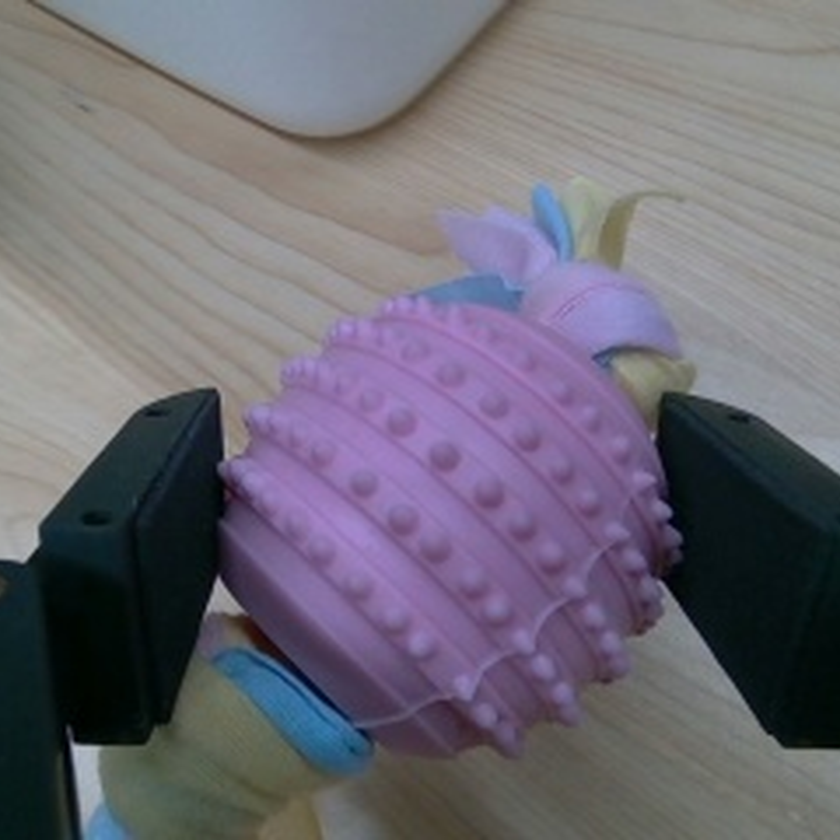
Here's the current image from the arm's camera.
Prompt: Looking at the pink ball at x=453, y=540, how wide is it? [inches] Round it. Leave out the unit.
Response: 2

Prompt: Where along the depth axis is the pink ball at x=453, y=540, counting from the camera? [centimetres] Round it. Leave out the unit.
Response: 7

